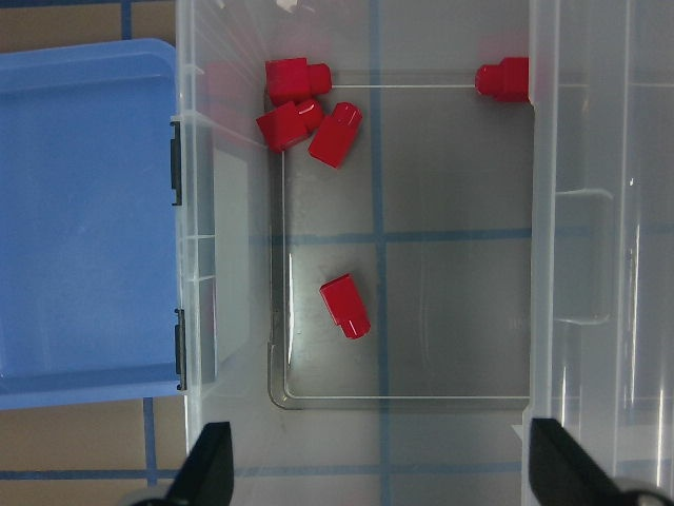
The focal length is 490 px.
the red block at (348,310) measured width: 3.0 cm.
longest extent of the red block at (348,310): 5.6 cm.
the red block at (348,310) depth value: 44.2 cm.
